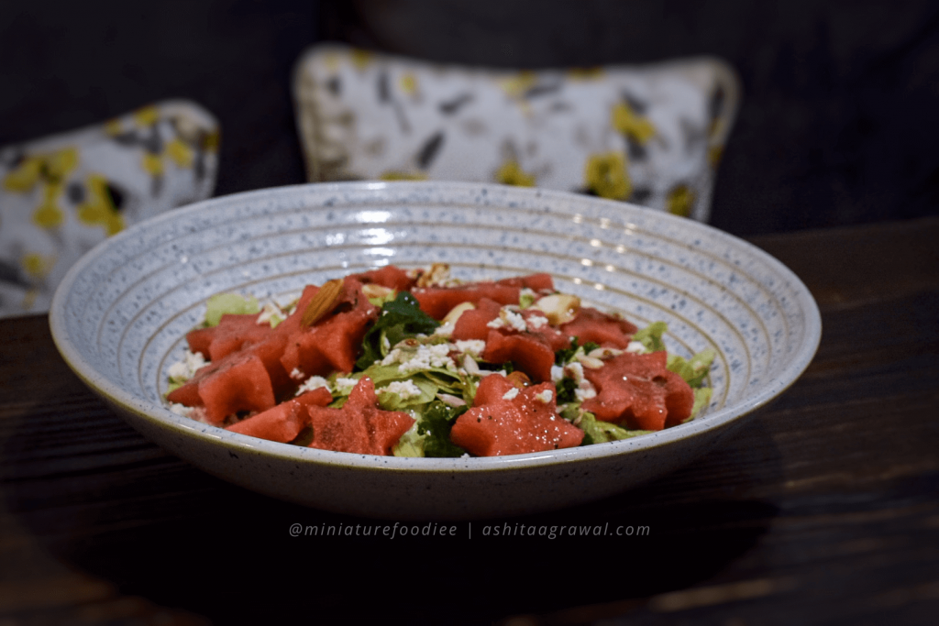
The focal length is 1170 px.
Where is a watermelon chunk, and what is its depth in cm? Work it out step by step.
Pixel: (513, 421)
Edge pixels: (457, 420), (582, 431)
Size in the image = √((582 − 457)² + (431 − 420)²) = 125 px
True size ≈ 4.2 cm
Depth = focal length × true size ÷ size in the image = 1170 × 4.2 ÷ 125 = 39.3 cm
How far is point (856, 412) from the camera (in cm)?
46.0
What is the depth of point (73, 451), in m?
0.433
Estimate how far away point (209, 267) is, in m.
0.518
